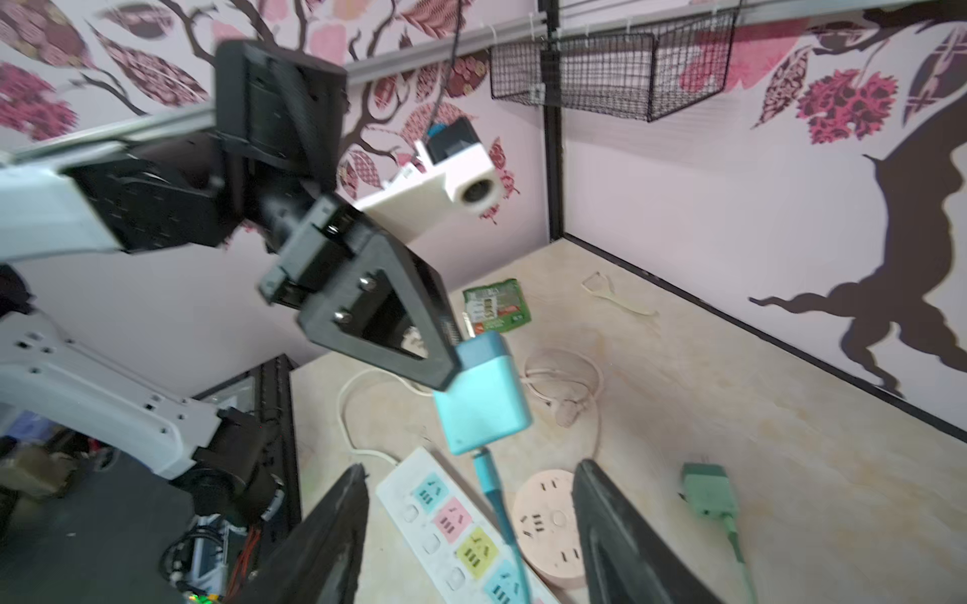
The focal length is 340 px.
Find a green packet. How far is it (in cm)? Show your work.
Location: (495, 307)
Opposite edges: (464, 315), (524, 301)
Size in the image = sqrt((524 - 464)**2 + (315 - 301)**2) = 62 px
True size ~ 12.9 cm
Depth = focal length * true size / size in the image = 340 * 12.9 / 62 = 70.7 cm
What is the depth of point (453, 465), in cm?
46.6
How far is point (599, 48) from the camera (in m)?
0.619
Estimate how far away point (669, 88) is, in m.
0.545
